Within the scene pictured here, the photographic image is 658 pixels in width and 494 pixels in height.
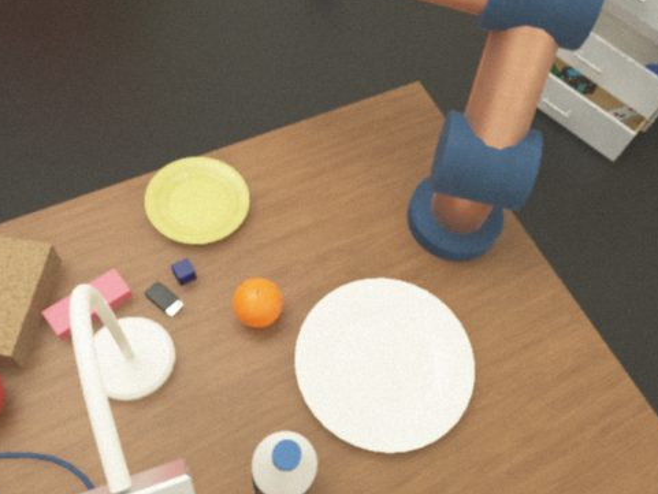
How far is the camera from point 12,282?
2.761 feet

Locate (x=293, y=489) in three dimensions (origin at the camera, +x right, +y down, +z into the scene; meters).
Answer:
(-0.037, 0.252, 0.675)

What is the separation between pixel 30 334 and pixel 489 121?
636 millimetres

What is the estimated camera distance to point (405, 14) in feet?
8.21

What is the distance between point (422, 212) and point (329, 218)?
0.14 metres

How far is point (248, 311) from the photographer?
0.85 metres

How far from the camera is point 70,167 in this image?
2033 millimetres

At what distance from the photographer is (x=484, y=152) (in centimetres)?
82.1

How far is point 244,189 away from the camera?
0.98 meters

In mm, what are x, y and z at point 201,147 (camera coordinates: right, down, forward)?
(-403, -316, 2118)

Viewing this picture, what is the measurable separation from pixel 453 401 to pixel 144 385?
0.40 metres

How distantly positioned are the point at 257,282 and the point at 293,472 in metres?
0.28

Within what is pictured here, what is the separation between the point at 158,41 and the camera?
7.579 feet

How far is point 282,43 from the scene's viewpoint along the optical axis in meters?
2.37

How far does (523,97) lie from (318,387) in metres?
0.44

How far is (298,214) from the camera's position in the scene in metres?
0.99

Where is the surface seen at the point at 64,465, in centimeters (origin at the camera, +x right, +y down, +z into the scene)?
(-31.3, 26.0, 78.1)
